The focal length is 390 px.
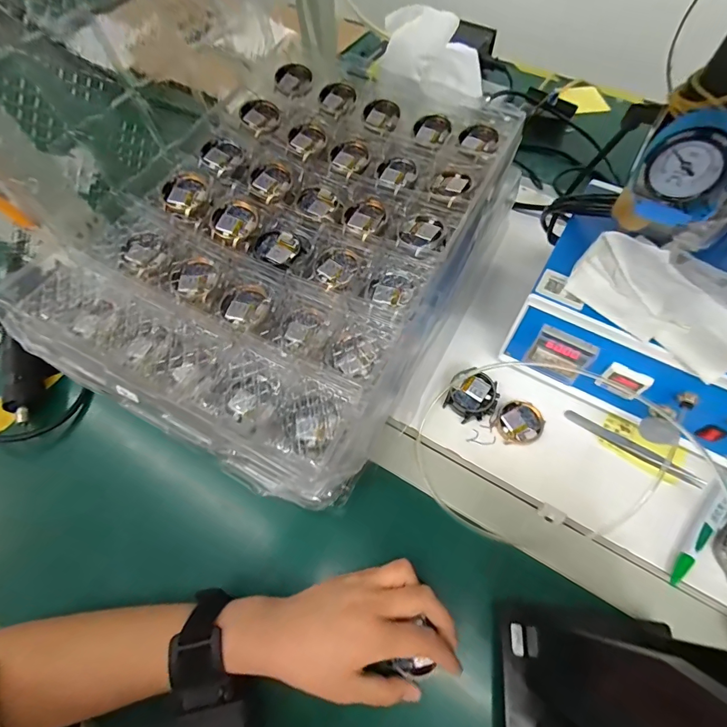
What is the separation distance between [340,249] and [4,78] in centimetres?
26.0

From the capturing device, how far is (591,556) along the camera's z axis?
13.03 inches

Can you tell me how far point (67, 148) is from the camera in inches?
13.16

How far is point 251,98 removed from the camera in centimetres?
44.5

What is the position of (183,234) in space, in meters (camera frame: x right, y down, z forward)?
(-0.170, -0.122, 0.377)

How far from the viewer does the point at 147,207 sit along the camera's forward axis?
15.17 inches

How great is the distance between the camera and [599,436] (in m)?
0.375

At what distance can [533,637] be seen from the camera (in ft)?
0.953

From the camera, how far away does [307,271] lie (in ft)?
1.182

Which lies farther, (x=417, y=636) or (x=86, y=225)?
(x=86, y=225)

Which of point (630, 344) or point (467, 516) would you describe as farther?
point (467, 516)

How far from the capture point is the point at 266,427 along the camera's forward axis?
296mm

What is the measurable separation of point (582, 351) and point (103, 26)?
48.1 centimetres

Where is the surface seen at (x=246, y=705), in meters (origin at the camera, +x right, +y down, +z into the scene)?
(-0.081, 0.237, 0.266)

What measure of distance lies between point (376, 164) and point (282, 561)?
1.607 feet

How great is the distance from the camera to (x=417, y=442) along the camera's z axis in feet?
1.248

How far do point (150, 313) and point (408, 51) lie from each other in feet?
1.728

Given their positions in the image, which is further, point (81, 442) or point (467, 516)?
point (81, 442)

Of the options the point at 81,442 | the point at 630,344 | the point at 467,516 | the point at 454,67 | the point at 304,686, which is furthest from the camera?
the point at 454,67

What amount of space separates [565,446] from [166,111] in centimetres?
51.1

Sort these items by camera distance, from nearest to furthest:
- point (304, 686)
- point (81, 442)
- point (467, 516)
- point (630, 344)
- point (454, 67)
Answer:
point (304, 686) → point (630, 344) → point (467, 516) → point (81, 442) → point (454, 67)

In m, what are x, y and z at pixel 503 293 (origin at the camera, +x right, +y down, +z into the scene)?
(0.174, -0.086, 0.477)

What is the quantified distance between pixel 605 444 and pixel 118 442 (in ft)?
1.717
